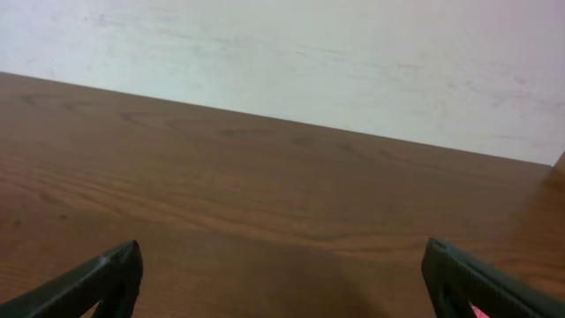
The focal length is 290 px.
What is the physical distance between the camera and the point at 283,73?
1.821 ft

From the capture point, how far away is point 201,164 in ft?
1.400

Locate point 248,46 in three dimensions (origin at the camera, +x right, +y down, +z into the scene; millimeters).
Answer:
(-59, -210, 539)

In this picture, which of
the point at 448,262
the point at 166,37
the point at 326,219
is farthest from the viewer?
the point at 166,37

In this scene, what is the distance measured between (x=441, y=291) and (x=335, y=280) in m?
0.219

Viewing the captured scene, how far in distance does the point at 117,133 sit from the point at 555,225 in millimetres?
691

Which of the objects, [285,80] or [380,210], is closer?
[380,210]

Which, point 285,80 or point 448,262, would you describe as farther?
point 285,80

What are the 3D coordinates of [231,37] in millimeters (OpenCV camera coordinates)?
(-90, -225, 535)

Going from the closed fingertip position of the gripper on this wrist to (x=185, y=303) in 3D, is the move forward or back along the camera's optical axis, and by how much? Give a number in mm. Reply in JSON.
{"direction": "forward", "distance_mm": 151}

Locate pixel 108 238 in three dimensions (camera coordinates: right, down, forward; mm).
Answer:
(-176, 83, 291)

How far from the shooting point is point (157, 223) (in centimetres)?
31.7

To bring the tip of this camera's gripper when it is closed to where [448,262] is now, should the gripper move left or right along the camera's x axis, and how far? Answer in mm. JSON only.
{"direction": "right", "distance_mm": 49}

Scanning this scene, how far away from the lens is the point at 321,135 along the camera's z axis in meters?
0.569

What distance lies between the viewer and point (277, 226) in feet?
1.114

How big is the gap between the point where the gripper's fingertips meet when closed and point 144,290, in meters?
0.212

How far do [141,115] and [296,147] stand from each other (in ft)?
0.969

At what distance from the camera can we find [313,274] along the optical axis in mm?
291

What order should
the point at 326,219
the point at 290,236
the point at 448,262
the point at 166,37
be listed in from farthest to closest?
the point at 166,37 > the point at 326,219 > the point at 290,236 > the point at 448,262

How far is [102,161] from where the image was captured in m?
0.399

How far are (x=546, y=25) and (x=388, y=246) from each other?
1.531ft

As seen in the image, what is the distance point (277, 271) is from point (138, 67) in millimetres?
512

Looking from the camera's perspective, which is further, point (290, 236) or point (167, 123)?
point (167, 123)

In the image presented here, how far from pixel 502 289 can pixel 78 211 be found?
37.4 cm

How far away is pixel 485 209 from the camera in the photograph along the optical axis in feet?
1.411

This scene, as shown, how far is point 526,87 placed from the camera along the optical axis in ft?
1.686

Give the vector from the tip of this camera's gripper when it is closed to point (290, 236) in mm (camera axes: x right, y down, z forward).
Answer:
(13, 56, 235)
